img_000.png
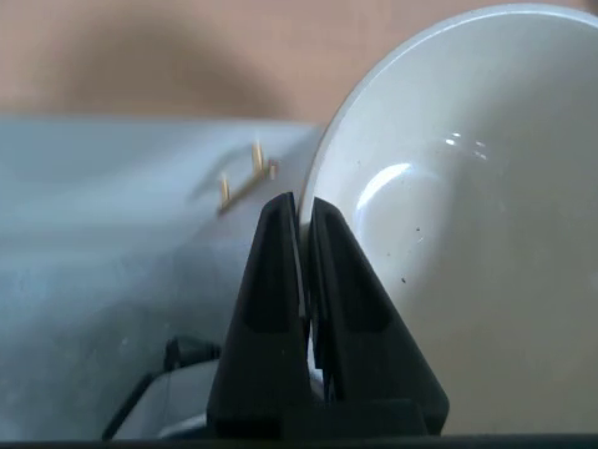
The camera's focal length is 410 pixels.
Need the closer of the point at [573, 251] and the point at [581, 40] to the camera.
The point at [581, 40].
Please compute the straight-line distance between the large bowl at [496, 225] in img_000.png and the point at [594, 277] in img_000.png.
Approximately 39 millimetres.
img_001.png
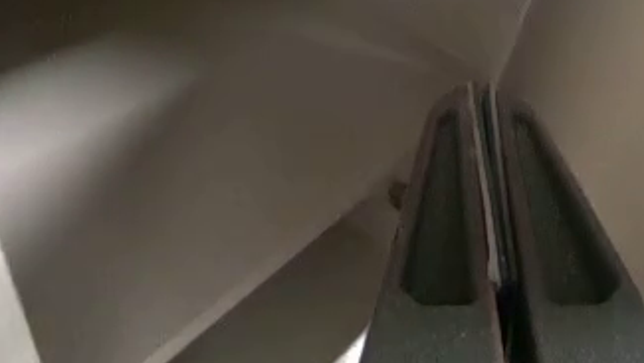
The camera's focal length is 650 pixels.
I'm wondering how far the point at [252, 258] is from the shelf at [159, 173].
Approximately 84 millimetres.
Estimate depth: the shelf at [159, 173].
Approximately 418 millimetres.
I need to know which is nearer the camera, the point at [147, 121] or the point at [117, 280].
The point at [117, 280].
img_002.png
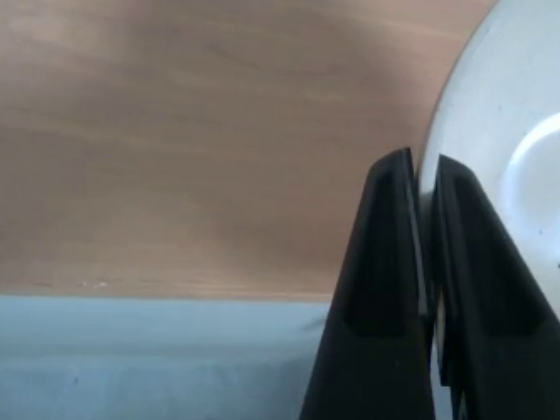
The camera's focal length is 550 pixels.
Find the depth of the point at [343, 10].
Approximately 264 millimetres.
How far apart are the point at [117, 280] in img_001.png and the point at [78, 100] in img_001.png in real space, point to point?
Approximately 142 millimetres.
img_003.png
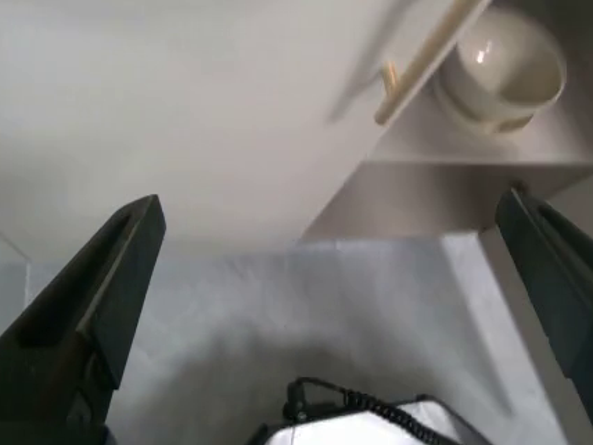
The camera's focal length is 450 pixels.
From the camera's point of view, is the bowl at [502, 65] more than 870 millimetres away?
No.
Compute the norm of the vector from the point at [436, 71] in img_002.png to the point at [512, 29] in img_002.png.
Approximately 153 millimetres.
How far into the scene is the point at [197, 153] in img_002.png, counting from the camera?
Approximately 217 millimetres.
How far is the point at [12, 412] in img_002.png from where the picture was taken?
Approximately 861 millimetres.
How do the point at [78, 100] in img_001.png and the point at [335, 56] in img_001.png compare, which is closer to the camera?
The point at [78, 100] in img_001.png.
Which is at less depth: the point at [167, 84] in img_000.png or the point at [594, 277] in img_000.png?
The point at [594, 277] in img_000.png.
